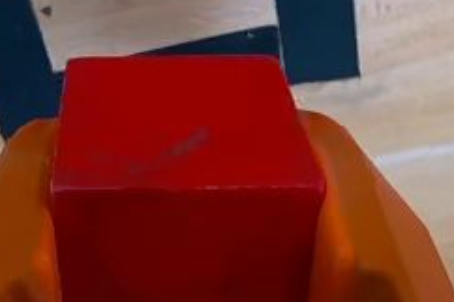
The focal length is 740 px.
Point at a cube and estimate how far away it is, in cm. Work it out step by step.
Location: (184, 181)
Edge pixels: (51, 195), (325, 195)
Span in pixels = 325 - 51 = 274 px
True span ≈ 3.9 cm
Depth = focal length · true span / span in pixels = 740 · 3.9 / 274 = 10.5 cm
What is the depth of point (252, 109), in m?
0.120
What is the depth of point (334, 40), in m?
0.196
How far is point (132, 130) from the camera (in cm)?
11.6
